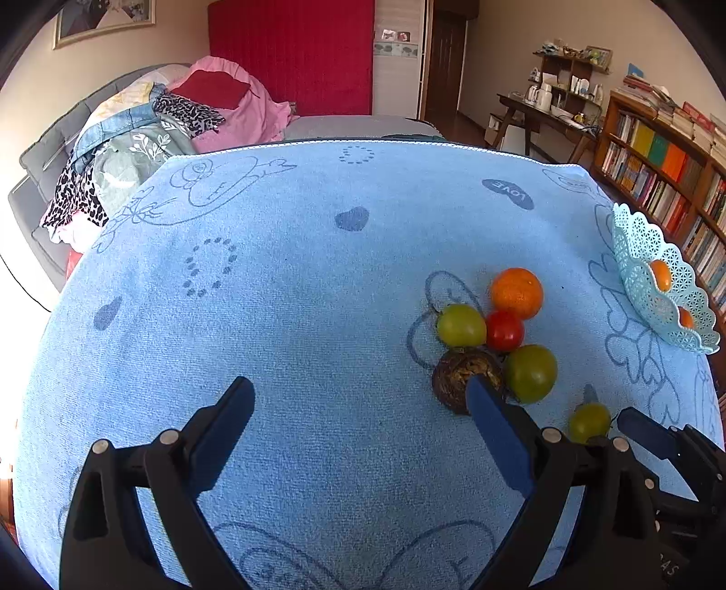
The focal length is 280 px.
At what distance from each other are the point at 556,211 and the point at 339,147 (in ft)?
1.033

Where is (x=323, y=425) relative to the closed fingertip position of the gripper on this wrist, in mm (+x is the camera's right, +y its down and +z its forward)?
(-19, 30, 4)

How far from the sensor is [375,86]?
2.398 m

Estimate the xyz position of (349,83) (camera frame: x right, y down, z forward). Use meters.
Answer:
(-0.108, -2.165, 2.178)

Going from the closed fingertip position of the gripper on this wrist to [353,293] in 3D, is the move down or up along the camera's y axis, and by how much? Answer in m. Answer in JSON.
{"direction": "up", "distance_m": 0.039}

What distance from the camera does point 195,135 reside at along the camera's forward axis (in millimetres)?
778

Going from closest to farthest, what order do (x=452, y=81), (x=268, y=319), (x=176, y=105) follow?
(x=268, y=319) → (x=176, y=105) → (x=452, y=81)

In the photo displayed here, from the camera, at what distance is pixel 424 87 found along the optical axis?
2457mm

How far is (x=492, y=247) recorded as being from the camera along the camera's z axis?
8.96 inches

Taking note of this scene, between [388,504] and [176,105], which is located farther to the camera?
[176,105]

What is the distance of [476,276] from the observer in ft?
0.674

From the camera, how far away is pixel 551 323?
178 millimetres

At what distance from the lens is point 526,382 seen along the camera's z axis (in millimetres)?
128

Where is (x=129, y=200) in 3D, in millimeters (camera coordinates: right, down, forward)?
(-323, -139, 273)

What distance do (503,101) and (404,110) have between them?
124.0cm

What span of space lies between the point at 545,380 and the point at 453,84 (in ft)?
18.371

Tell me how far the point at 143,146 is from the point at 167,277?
802mm

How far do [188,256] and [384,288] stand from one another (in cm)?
16.8

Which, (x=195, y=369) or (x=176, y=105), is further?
(x=176, y=105)

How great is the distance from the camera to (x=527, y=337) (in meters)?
0.170

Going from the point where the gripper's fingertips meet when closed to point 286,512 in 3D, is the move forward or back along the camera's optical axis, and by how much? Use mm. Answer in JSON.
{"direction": "back", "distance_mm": 27}

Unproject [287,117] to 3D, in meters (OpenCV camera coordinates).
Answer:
(-0.516, -1.306, 1.644)

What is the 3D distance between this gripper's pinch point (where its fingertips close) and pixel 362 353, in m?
0.032

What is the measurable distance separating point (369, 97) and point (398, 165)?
273.5 cm

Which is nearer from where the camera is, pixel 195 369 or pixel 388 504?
pixel 388 504

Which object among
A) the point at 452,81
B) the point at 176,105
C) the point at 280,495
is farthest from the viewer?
the point at 452,81

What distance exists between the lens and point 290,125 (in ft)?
5.414
